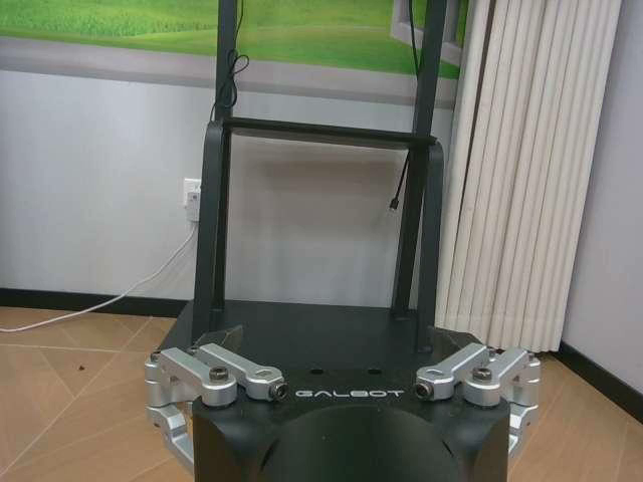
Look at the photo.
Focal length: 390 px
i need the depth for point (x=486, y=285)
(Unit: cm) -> About 108.7 cm.
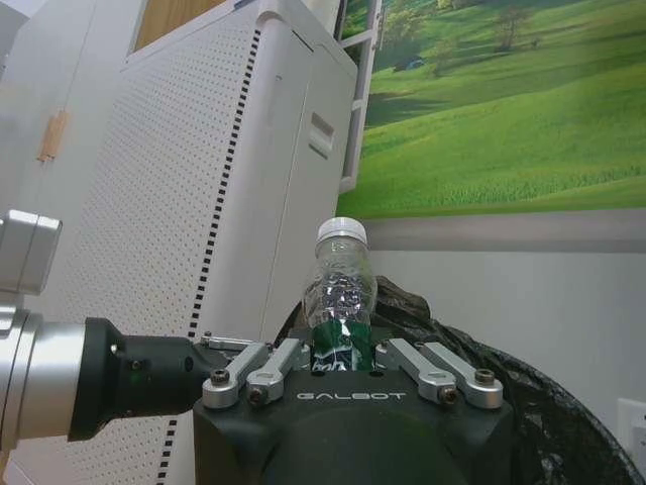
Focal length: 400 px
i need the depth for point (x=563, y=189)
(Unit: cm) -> About 79.9 cm.
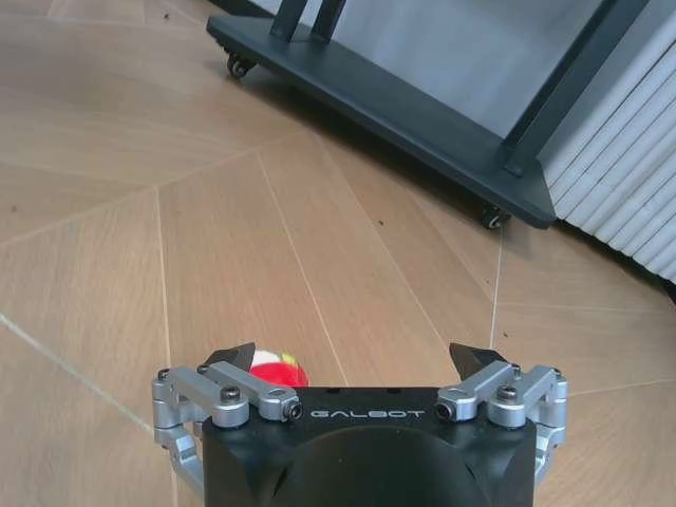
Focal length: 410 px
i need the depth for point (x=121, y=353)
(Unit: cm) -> About 28.5 cm.
